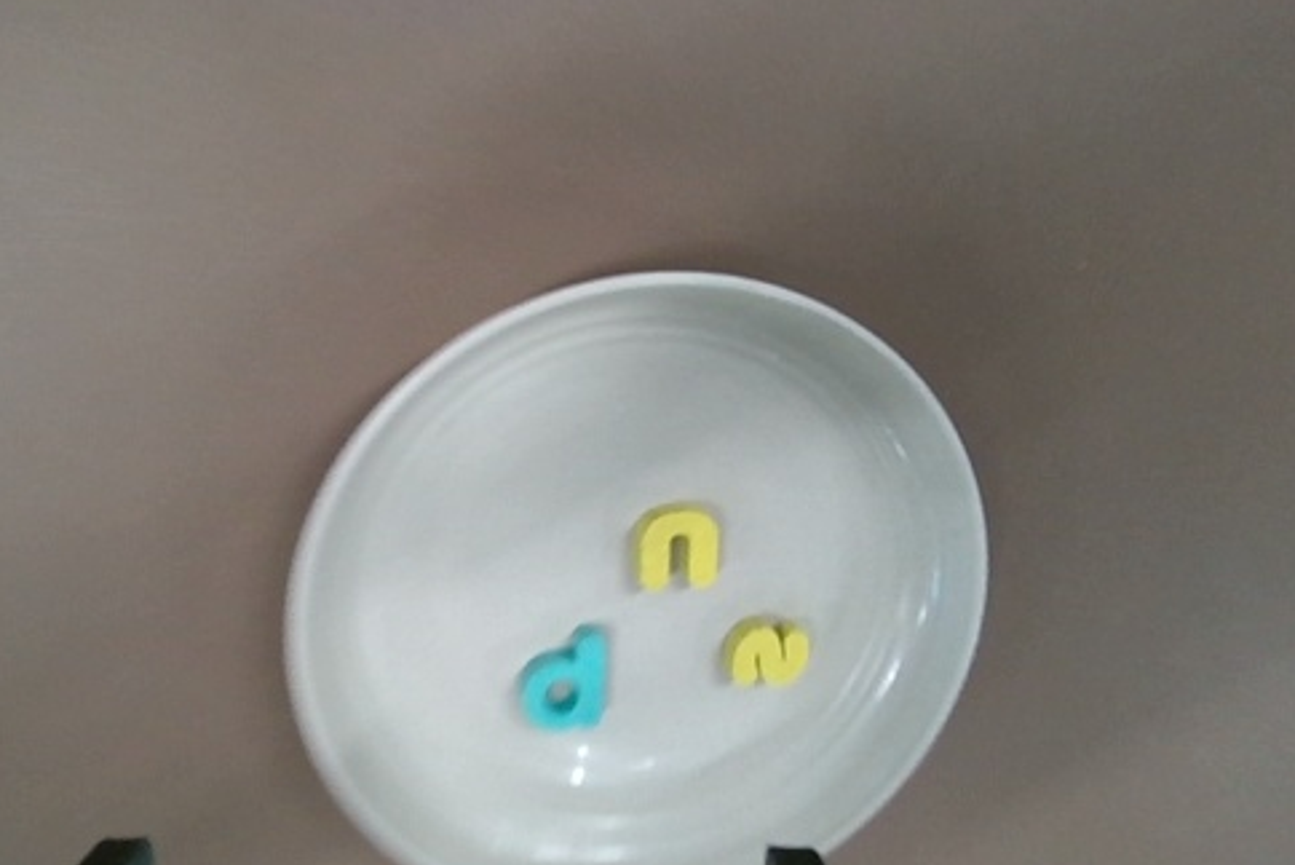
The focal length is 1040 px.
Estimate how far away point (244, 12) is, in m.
0.251
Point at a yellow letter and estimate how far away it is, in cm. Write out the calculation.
Pixel: (670, 528)
Edges: (635, 547), (718, 547)
Apparent size = 718 - 635 = 83 px
Actual size: about 2.5 cm
Depth = focal length * actual size / apparent size = 1040 * 2.5 / 83 = 31.3 cm
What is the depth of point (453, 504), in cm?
29.0
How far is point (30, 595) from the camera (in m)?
0.290
